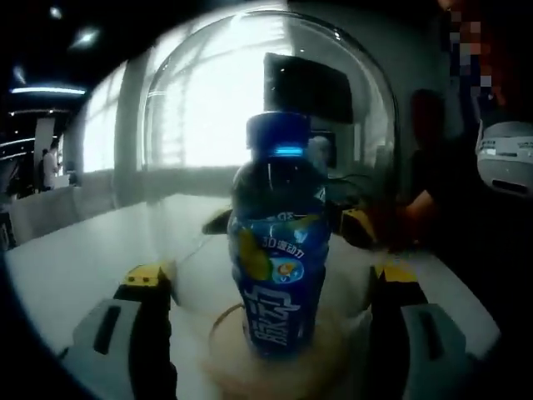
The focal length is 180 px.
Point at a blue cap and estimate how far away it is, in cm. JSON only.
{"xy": [269, 129], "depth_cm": 9.3}
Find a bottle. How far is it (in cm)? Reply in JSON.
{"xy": [278, 229], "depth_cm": 8.9}
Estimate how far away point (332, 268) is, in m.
0.30
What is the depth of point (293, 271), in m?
0.09
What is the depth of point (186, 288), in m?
0.24
